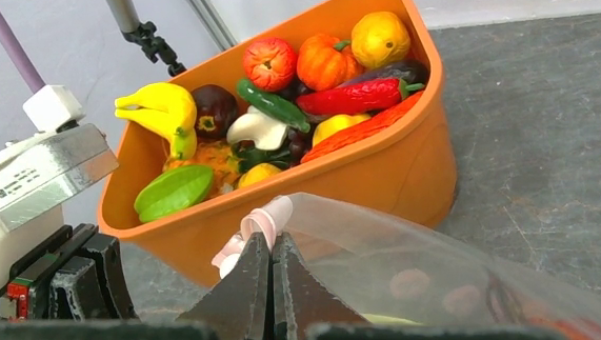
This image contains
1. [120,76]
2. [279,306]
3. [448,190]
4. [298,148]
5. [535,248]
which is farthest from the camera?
[120,76]

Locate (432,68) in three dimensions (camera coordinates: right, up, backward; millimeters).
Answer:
(108, 83, -384)

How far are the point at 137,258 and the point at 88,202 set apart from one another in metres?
0.228

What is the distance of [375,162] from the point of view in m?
0.381

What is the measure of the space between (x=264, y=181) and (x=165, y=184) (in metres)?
0.170

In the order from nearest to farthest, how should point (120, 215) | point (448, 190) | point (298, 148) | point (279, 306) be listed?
point (279, 306) < point (448, 190) < point (120, 215) < point (298, 148)

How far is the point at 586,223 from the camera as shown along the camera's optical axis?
417 mm

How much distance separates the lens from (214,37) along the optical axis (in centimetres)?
101.3

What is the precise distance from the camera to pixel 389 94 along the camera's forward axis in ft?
1.475

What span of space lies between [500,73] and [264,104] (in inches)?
11.81

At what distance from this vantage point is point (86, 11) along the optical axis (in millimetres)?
796

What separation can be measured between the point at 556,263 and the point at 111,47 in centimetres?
78.4

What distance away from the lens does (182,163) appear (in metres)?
0.552

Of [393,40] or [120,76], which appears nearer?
[393,40]

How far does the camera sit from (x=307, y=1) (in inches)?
33.03

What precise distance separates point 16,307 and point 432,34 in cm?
67.6

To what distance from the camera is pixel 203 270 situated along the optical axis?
1.616 ft

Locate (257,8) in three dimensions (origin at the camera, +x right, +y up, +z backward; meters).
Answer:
(-0.087, 0.321, -0.918)

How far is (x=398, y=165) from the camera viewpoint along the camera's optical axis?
1.286 ft

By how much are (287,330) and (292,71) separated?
1.637 feet

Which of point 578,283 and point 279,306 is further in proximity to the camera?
point 578,283

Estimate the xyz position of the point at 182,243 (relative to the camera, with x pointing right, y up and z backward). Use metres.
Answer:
(-0.118, -0.074, -0.447)

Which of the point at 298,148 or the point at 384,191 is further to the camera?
the point at 298,148
